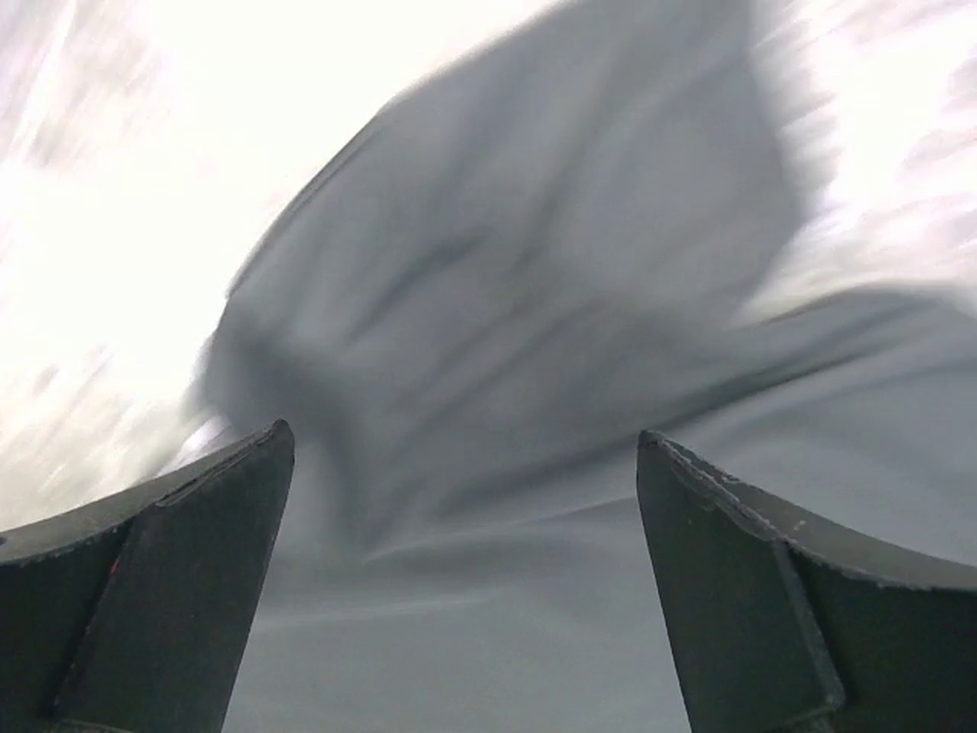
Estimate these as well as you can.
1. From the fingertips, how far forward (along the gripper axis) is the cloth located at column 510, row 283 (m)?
0.098 meters.
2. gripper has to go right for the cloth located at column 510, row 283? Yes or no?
Yes.
